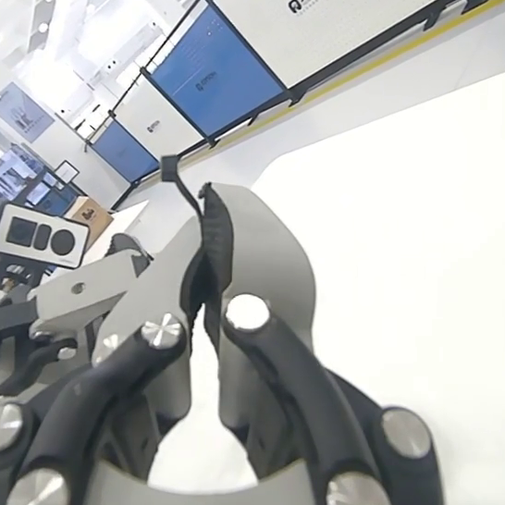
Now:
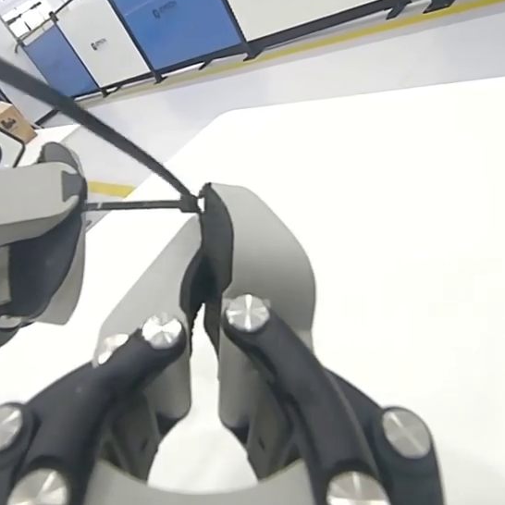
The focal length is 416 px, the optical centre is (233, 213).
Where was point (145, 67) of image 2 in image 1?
[198, 136]
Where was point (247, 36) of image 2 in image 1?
[287, 84]
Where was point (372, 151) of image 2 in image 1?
[427, 161]
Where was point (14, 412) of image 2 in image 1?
on the gripper
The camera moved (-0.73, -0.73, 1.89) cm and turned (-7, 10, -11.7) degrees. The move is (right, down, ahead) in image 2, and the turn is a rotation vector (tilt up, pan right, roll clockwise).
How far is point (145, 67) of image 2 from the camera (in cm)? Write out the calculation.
Same point in image 1: (198, 136)
Lens distortion: small
Corrected for the turn = (198, 136) rotated by (7, -10, 11.7) degrees = (144, 66)
Shift in x = 144 − 145 = -1 px, too small to triangulate
Depth by eye ≈ 421.6 cm
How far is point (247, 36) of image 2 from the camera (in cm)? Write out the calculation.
Same point in image 1: (287, 84)
Lens distortion: small
Corrected for the turn = (287, 84) rotated by (7, -10, 11.7) degrees = (246, 35)
Shift in x = 246 − 247 = -1 px, too small to triangulate
Depth by eye ≈ 329.3 cm
